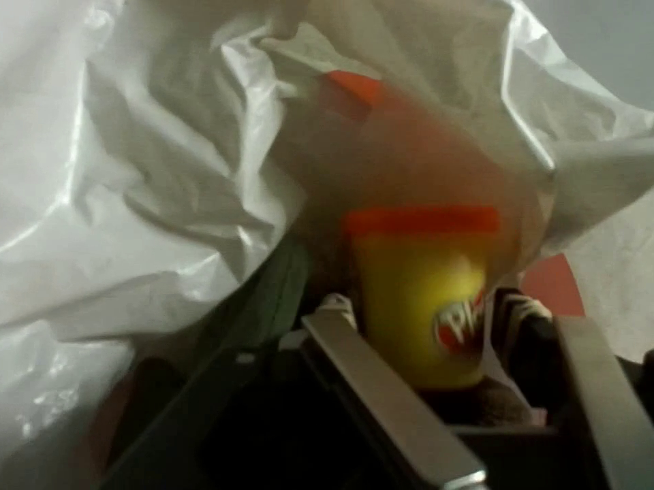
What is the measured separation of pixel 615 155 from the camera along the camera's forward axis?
129 mm

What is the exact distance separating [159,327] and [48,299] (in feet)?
0.102

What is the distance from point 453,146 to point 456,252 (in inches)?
1.25

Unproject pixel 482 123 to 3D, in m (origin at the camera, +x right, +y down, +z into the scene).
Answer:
(0.044, -0.034, 0.140)

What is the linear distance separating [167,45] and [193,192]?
0.148ft

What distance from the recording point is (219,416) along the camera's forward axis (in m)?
0.092

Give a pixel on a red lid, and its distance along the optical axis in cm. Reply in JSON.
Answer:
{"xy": [421, 220], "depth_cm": 14.7}

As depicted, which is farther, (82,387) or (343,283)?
(343,283)

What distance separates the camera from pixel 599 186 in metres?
0.134

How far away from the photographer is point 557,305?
190 mm

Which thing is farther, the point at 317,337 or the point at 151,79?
the point at 151,79

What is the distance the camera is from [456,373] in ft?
0.471

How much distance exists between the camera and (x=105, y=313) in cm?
14.7

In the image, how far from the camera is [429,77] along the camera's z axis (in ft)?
0.473

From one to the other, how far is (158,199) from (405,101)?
80mm

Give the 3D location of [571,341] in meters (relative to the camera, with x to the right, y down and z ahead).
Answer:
(0.062, 0.025, 0.127)

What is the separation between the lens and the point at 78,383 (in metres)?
0.148

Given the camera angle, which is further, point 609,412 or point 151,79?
point 151,79

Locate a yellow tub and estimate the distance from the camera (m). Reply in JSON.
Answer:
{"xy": [415, 292], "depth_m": 0.145}
